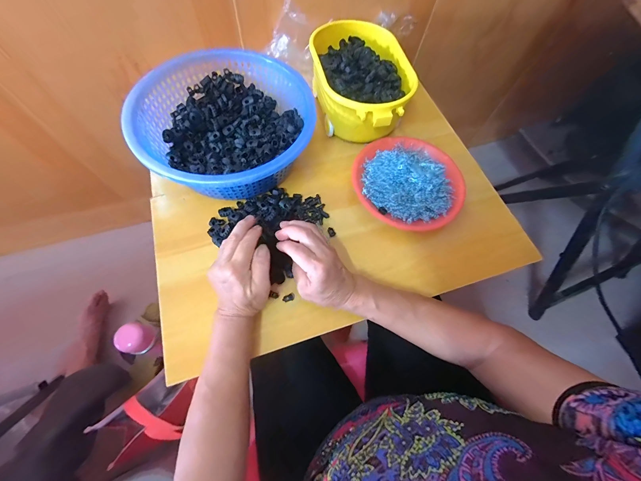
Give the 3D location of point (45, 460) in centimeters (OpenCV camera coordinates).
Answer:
(-49.3, 39.4, 48.6)

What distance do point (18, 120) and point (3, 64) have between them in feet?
0.40

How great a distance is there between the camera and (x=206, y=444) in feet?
0.86

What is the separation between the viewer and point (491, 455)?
0.21 meters

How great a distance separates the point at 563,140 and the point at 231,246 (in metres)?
1.48

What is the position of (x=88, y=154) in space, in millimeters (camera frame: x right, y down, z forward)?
(-577, -213, 674)

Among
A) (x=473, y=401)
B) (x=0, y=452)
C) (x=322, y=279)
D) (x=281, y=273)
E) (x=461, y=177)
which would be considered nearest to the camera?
(x=473, y=401)

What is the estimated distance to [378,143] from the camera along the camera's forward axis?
50.6 centimetres

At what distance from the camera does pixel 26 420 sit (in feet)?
2.21

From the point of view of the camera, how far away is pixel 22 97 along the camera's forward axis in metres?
0.53

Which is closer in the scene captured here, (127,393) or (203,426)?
(203,426)

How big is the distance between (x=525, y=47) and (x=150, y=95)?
1317 mm

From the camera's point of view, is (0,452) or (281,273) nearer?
(281,273)

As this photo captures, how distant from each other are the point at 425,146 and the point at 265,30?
41.1 cm

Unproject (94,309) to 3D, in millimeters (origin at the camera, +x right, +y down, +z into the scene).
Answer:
(-637, 196, 765)

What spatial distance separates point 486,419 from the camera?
23.7 centimetres

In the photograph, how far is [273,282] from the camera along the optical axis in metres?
0.40

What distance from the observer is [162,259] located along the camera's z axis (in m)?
0.41

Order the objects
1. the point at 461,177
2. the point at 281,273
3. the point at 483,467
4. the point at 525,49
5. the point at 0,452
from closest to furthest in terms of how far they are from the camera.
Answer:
1. the point at 483,467
2. the point at 281,273
3. the point at 461,177
4. the point at 0,452
5. the point at 525,49

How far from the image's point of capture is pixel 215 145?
19.31 inches

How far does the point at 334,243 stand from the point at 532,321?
2.752 ft

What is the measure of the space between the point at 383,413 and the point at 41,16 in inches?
30.67

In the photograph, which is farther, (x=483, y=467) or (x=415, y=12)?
(x=415, y=12)
